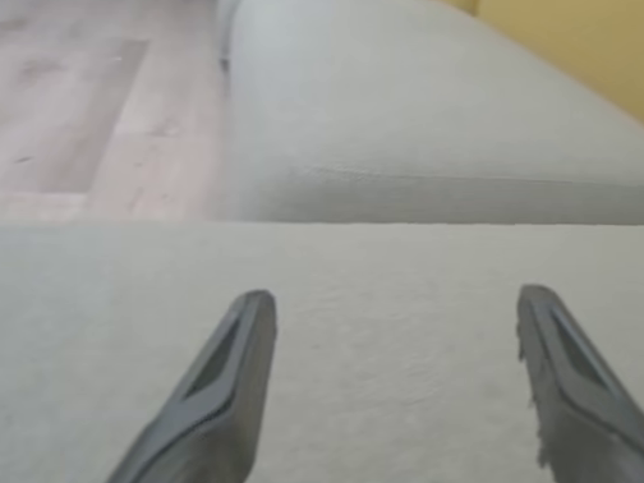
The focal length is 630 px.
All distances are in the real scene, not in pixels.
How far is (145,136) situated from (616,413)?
5.092 feet

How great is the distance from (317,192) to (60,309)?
1.111ft

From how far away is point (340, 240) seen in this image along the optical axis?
16.19 inches

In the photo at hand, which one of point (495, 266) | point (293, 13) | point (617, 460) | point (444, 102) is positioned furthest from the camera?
point (293, 13)

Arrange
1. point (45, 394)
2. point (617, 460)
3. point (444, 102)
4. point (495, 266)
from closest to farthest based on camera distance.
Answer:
point (617, 460) → point (45, 394) → point (495, 266) → point (444, 102)

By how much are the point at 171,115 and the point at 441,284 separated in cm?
143.6

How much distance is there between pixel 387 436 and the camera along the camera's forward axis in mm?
255

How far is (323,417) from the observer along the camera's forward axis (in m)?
0.263

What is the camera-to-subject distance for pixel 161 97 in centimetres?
177.8

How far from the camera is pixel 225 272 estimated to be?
363 mm

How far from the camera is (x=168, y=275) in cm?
35.7

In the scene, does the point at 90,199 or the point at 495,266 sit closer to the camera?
the point at 495,266

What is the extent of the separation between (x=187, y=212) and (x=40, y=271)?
87.9 cm

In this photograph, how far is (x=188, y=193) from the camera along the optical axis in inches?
51.01

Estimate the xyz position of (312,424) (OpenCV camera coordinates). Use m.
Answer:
(-0.004, 0.076, 0.259)

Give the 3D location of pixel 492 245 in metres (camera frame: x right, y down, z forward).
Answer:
(0.117, 0.003, 0.420)

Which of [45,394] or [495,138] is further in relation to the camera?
[495,138]

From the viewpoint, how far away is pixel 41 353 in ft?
0.958

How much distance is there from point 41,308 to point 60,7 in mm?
2672

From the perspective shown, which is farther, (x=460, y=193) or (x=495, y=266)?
(x=460, y=193)

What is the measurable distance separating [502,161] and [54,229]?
44.7 cm

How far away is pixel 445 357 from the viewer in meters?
0.302

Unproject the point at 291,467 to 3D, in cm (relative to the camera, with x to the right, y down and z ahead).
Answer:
(-1.1, 8.6, 24.0)
